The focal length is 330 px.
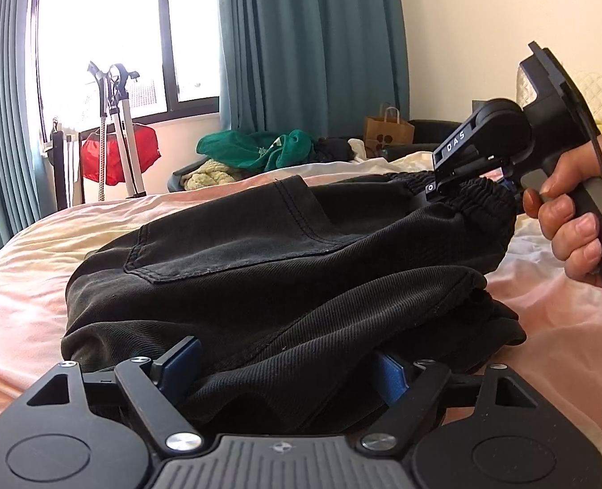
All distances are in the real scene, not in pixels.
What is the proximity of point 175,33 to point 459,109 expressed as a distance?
6.022 ft

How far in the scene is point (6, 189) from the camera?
138.1 cm

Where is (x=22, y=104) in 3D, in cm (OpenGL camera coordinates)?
(-158.3, 84.4, -128.1)

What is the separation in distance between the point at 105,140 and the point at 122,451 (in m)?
1.41

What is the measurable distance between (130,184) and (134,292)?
129.1 centimetres

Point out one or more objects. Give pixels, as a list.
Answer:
- black trousers [261,262]

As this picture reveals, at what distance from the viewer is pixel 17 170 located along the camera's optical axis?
137.5cm

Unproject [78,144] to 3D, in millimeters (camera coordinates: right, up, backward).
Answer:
(-945, 446, -1152)

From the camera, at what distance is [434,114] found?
2034 mm

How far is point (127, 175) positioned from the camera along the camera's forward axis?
4.097 feet

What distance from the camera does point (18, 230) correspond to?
1474 millimetres

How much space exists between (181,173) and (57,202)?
0.74m

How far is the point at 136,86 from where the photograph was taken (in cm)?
175.2

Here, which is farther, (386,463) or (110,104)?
(110,104)

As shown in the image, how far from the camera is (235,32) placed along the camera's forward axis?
161.9 cm

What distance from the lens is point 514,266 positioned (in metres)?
0.37

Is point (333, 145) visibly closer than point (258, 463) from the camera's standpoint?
No

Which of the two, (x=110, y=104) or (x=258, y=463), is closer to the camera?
(x=258, y=463)
